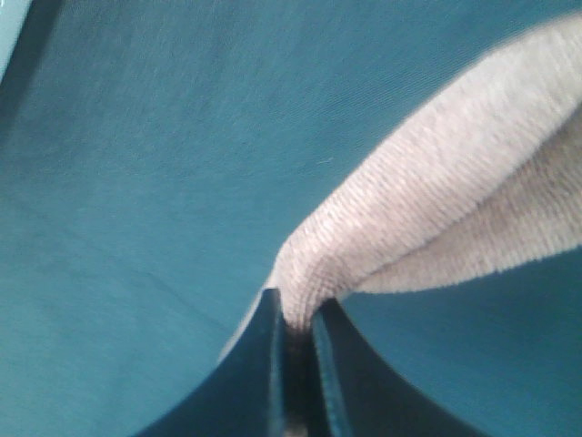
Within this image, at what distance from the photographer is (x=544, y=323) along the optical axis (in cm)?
30.6

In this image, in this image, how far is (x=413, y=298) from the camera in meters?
0.33

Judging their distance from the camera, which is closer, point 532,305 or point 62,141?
point 532,305

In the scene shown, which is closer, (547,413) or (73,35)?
(547,413)

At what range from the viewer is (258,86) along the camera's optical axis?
0.39 meters

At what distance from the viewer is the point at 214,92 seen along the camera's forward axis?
401mm

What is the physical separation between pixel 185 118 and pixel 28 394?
29.8 centimetres

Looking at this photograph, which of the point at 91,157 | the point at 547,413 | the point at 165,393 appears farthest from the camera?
the point at 91,157

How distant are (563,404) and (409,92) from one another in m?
0.24

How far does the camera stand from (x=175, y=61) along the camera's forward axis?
0.42 meters

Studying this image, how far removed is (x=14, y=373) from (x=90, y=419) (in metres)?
0.10

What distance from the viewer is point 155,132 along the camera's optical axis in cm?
41.7

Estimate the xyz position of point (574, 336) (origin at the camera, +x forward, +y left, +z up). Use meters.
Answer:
(0.300, -0.185, -0.087)

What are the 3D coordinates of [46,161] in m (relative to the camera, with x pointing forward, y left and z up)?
(0.455, 0.242, 0.041)

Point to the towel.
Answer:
(436, 209)

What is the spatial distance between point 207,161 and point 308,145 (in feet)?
0.30

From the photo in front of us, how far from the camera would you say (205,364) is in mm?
378

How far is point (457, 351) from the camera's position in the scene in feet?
1.05
